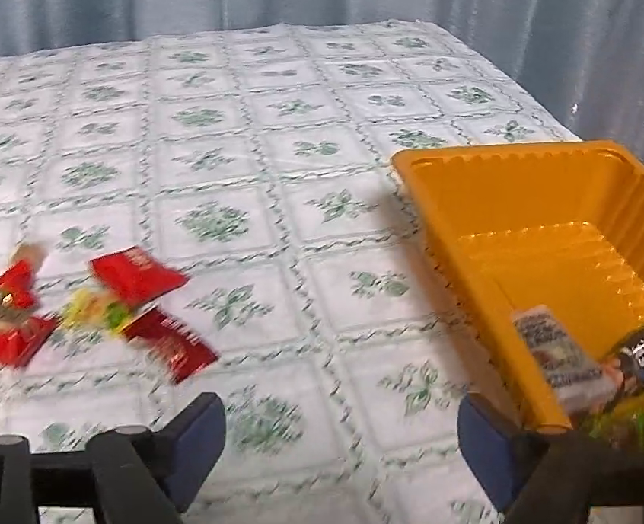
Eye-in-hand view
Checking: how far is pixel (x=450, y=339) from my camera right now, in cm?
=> It's 35.4 cm away.
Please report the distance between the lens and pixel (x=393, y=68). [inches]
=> Approximately 26.6 in.
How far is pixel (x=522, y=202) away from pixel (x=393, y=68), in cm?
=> Straight line: 31.9 cm.
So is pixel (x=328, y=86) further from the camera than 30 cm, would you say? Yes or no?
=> Yes
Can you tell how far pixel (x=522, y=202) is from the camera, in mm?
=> Estimated at 433 mm.
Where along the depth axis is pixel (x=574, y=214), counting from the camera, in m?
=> Pixel (x=574, y=214) sits about 0.450 m away.
